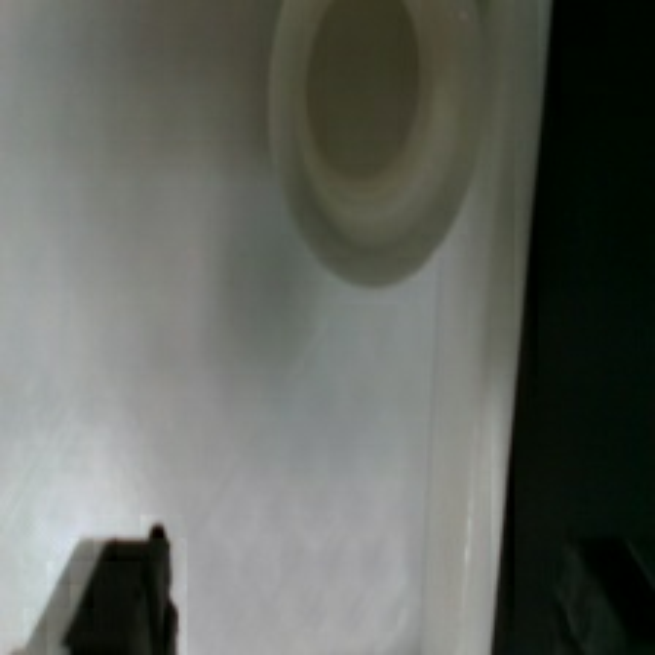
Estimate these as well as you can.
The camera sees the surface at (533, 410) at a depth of 12cm.
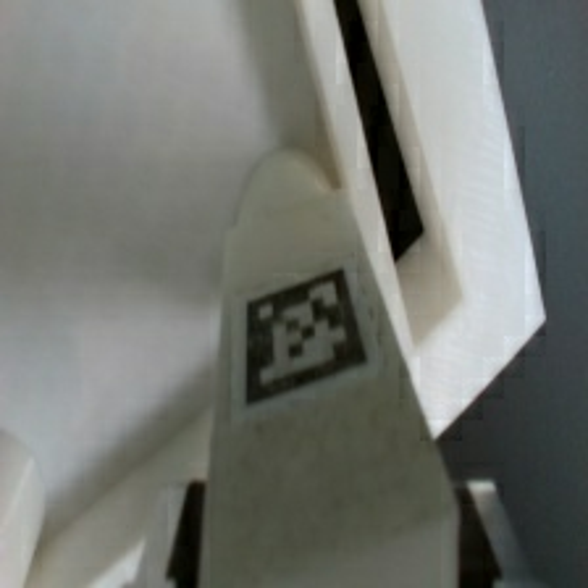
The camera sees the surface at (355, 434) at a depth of 5cm.
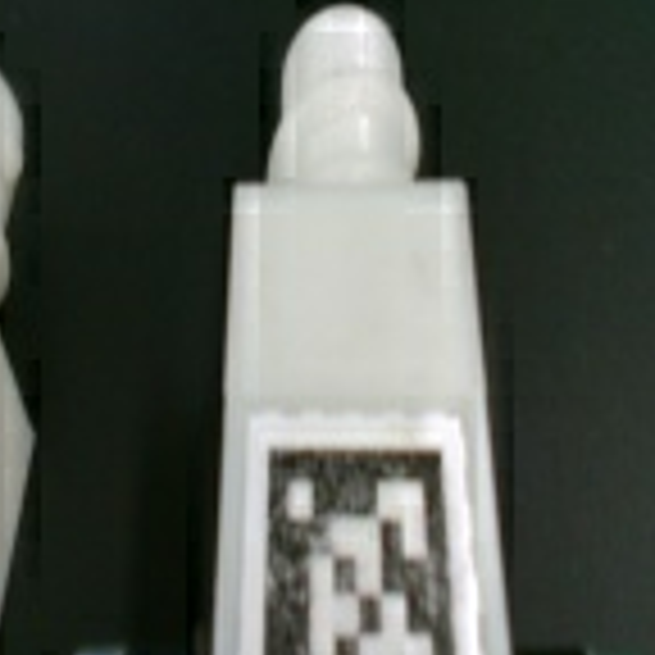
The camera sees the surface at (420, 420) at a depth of 7cm.
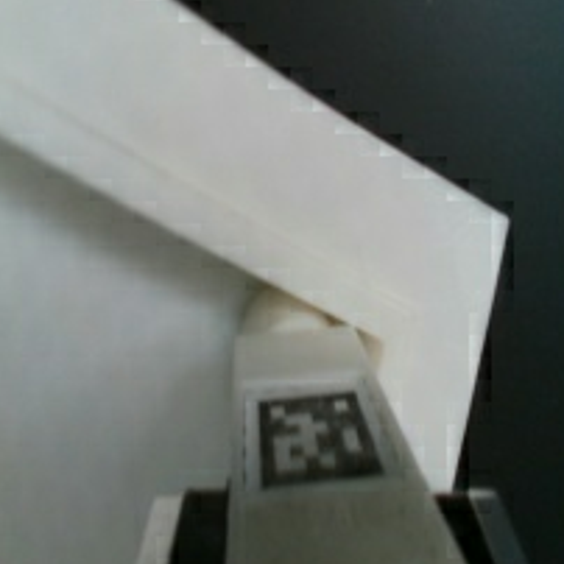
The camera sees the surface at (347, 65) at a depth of 13cm.
